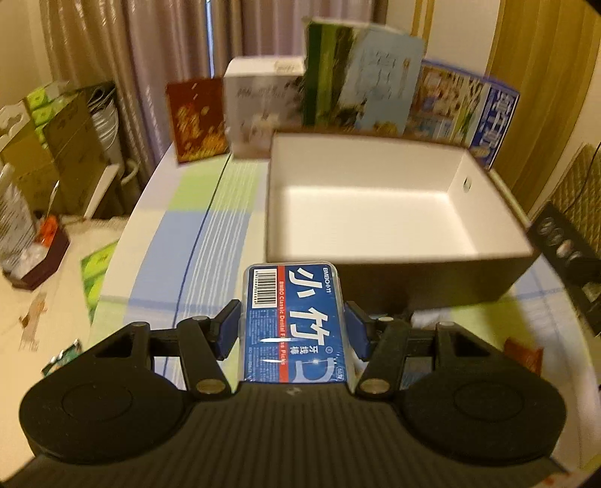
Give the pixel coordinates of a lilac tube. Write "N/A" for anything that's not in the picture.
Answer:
N/A
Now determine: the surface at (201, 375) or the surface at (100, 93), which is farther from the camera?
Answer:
The surface at (100, 93).
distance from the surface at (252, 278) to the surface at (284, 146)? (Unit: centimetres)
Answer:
31.6 cm.
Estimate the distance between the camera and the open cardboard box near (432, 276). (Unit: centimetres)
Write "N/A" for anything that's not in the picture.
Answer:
25.8 cm.
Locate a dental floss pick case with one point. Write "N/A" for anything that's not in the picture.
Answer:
(295, 325)
